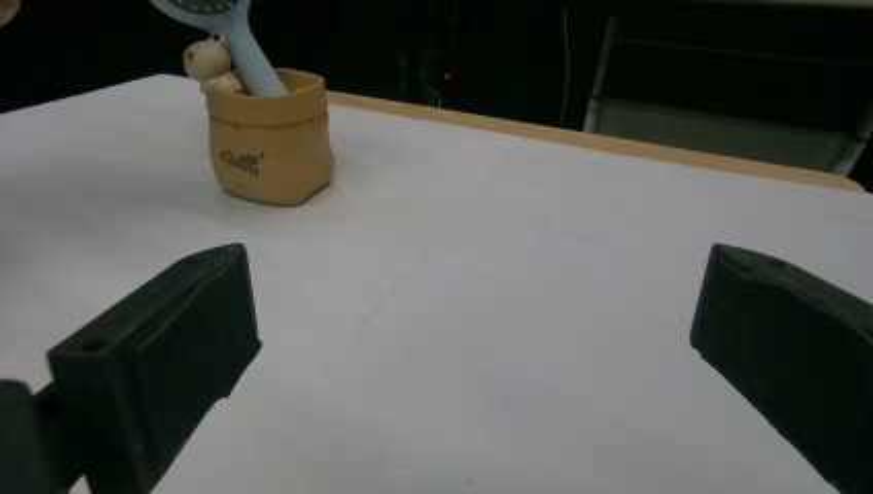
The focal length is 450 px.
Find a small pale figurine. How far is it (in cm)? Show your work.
Position in the image: (206, 56)
Edges: (191, 76), (228, 63)
Span in pixels = √((228 − 191)² + (76 − 63)²) = 39 px
Real span ≈ 2.3 cm
Distance = focal length × real span ÷ span in pixels = 450 × 2.3 ÷ 39 = 26.5 cm
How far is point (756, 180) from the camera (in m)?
0.345
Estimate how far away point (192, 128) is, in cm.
43.8
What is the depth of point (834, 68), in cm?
124.9
